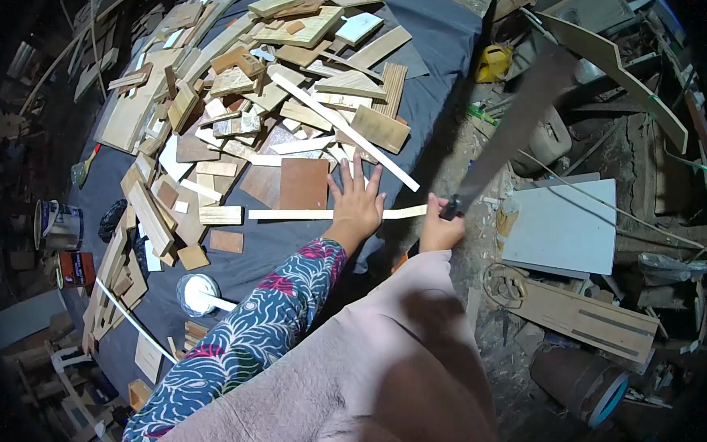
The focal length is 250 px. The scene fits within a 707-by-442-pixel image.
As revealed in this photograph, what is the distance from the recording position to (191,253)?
448 millimetres

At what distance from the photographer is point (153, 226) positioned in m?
0.409

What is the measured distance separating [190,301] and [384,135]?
533 millimetres

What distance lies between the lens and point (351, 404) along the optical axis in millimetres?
214

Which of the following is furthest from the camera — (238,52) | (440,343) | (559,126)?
(559,126)

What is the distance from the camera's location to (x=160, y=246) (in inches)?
15.86

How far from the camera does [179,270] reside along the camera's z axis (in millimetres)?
473

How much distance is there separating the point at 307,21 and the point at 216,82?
26.0cm

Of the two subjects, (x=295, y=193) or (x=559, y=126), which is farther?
(x=559, y=126)

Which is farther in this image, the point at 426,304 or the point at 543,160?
the point at 543,160

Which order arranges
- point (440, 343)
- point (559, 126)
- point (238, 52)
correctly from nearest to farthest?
point (440, 343) < point (238, 52) < point (559, 126)

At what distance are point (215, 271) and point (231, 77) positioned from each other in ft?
1.381

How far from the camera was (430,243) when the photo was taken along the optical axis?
14.40 inches

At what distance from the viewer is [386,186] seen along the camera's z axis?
0.464 m

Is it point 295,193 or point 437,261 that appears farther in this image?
point 295,193

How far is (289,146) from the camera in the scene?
449 mm

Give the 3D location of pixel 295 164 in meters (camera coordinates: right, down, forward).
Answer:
(-0.107, -0.104, 0.441)

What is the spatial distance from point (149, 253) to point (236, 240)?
0.277m

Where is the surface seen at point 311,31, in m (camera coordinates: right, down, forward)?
(-0.093, -0.416, 0.419)

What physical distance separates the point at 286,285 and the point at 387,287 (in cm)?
17.2

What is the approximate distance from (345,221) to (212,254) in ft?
1.008

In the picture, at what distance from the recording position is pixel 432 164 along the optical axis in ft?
4.003

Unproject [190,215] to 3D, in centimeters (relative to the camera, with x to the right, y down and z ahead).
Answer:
(-36.3, -1.1, 46.2)
